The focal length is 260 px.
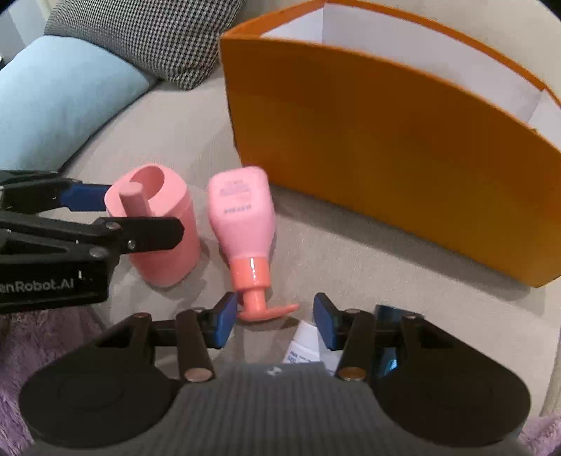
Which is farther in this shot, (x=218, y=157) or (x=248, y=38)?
(x=218, y=157)

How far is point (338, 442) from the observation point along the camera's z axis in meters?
0.035

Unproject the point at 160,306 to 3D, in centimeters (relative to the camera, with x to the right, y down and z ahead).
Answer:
(-8.7, 5.2, 17.9)

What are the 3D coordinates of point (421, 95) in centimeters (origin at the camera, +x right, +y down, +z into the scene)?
(6.6, -6.5, 9.5)

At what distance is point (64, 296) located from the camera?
0.221 feet

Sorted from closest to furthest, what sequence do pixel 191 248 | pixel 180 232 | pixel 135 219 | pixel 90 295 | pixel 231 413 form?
pixel 231 413
pixel 90 295
pixel 135 219
pixel 180 232
pixel 191 248

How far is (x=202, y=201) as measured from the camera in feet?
0.702

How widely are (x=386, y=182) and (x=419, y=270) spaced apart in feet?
0.236

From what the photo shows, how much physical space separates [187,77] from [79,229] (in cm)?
30.6

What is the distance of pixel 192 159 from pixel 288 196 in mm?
104

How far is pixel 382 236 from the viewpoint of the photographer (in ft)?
0.611

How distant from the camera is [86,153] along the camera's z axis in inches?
10.89

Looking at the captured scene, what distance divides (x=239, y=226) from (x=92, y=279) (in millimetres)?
94

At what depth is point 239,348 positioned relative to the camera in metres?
0.162

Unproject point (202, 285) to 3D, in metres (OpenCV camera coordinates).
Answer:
(-0.054, 0.035, 0.183)

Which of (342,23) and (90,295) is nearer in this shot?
(90,295)

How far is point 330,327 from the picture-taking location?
0.306 feet

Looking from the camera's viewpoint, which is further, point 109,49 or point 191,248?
point 109,49

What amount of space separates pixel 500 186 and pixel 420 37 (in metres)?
0.216

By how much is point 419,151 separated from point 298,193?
0.105m

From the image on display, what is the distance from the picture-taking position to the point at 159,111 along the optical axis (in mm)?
288

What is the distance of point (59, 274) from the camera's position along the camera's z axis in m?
0.064

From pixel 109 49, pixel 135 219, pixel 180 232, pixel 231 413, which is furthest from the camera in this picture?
pixel 109 49
